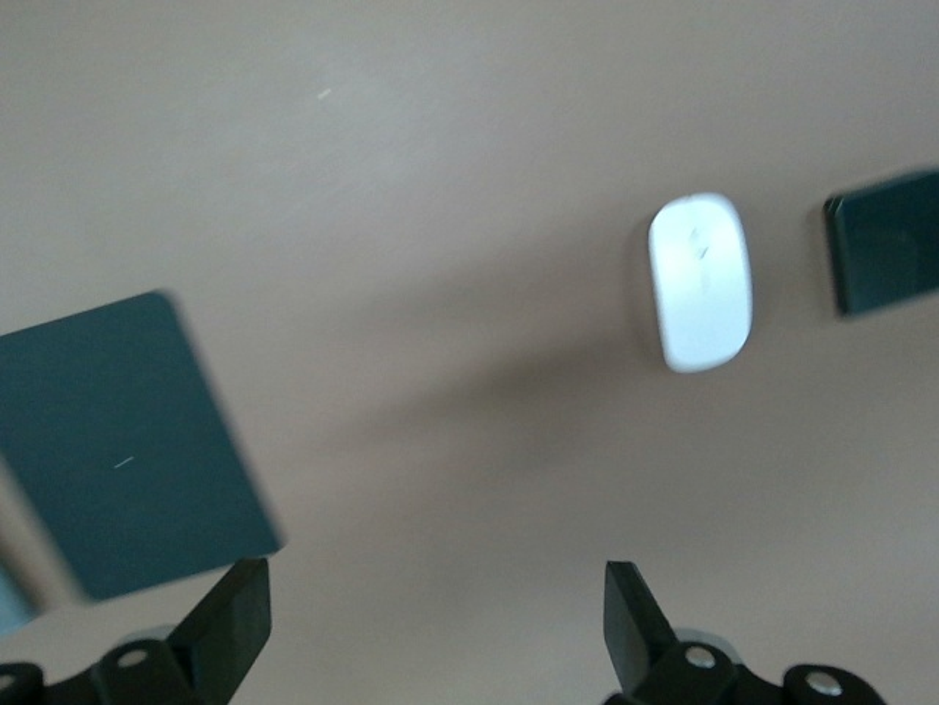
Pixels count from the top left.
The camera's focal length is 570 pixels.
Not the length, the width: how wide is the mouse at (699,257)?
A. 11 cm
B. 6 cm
B
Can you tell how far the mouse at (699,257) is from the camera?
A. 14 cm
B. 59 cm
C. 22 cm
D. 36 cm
D
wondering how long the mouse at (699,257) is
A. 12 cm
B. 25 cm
A
